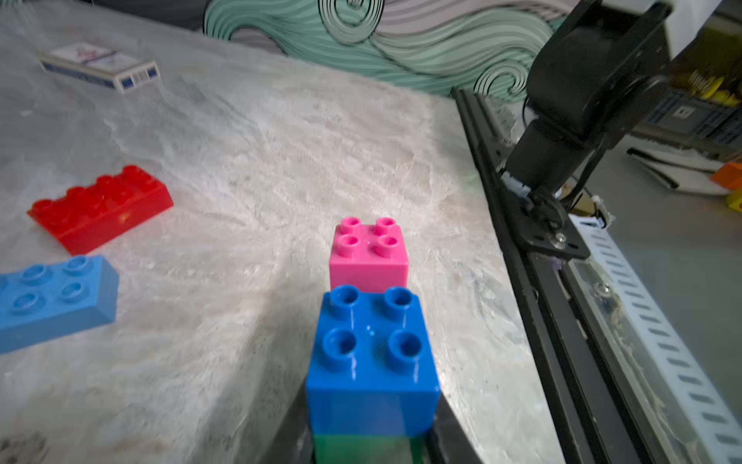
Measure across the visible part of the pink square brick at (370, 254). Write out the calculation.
Actual size ≈ 2.9 cm
Edges: (331, 254), (407, 255)
Apparent size = √((407 − 331)² + (255 − 254)²) = 76 px
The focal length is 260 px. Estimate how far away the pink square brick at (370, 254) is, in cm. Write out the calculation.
Distance from the camera = focal length × actual size / apparent size = 260 × 2.9 / 76 = 9.9 cm
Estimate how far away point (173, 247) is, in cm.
17.8
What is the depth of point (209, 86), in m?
0.331
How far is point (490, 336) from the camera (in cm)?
17.4
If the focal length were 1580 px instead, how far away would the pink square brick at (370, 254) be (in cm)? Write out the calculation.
Distance from the camera = focal length × actual size / apparent size = 1580 × 2.9 / 76 = 60.3 cm
